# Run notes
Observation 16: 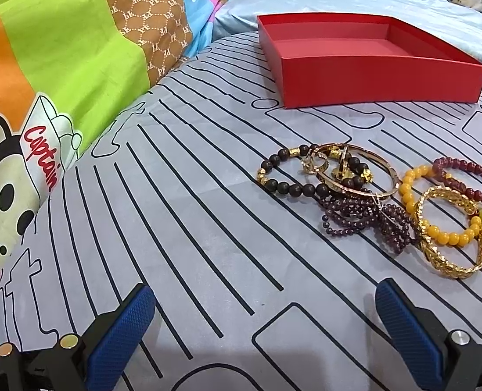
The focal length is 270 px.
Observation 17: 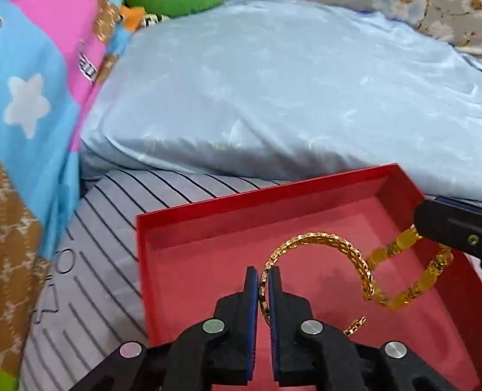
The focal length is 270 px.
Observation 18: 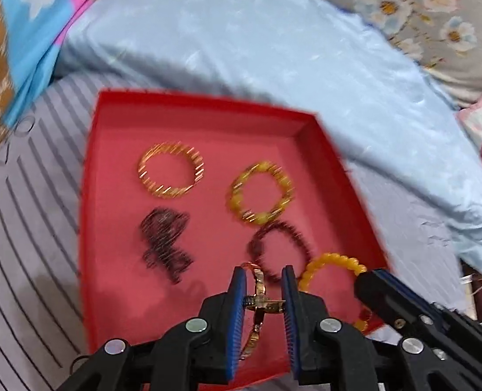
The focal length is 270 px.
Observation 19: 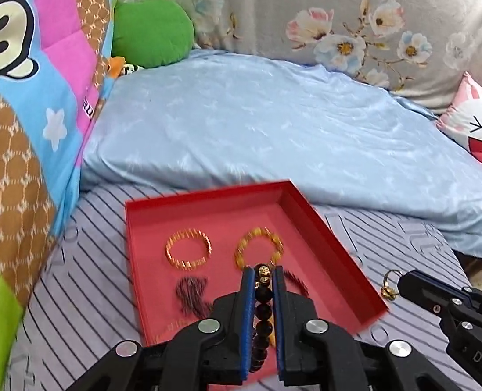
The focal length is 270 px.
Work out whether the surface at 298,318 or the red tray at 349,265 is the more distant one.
The red tray at 349,265
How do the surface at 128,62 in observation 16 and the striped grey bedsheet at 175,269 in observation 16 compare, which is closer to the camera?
The striped grey bedsheet at 175,269 in observation 16
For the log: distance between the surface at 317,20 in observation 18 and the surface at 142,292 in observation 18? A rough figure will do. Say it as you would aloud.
Eighty centimetres
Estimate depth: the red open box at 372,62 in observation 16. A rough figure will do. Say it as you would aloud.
Nineteen centimetres
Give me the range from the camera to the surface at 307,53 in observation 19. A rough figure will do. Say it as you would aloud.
One hundred centimetres
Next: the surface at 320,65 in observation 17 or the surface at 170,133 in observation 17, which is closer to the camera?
The surface at 170,133 in observation 17
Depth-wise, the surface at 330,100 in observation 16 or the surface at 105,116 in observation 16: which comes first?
The surface at 330,100 in observation 16
